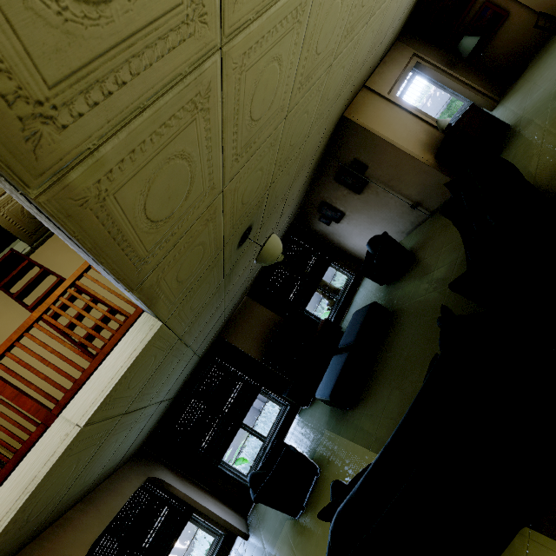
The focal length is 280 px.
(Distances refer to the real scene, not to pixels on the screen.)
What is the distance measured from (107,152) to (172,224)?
74 cm

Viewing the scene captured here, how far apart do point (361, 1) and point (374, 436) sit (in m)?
4.79

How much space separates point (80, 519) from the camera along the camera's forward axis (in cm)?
331

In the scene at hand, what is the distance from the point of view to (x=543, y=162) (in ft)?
11.8

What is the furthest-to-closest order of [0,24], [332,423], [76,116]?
[332,423]
[76,116]
[0,24]

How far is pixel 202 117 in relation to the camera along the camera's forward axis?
1.39 meters

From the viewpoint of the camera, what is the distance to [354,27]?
9.48ft

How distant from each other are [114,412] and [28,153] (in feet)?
9.24

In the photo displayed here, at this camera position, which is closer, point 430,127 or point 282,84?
point 282,84

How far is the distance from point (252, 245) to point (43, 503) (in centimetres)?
367

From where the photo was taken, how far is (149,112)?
3.49 ft

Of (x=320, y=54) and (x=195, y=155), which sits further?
(x=320, y=54)

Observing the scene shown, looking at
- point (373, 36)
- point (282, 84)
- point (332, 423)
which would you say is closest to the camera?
point (282, 84)

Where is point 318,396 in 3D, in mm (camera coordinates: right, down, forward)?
(762, 2236, 5242)

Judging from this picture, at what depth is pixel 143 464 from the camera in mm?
5660

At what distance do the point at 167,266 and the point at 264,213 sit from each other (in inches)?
89.8

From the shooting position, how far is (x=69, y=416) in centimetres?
224

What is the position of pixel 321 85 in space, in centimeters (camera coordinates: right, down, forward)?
(48, -209, 302)

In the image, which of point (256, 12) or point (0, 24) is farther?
point (256, 12)

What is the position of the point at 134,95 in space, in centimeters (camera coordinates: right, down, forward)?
(-50, -63, 96)

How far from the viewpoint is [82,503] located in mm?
3594

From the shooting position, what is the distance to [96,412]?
7.71 ft

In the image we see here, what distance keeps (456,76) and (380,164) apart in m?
3.14
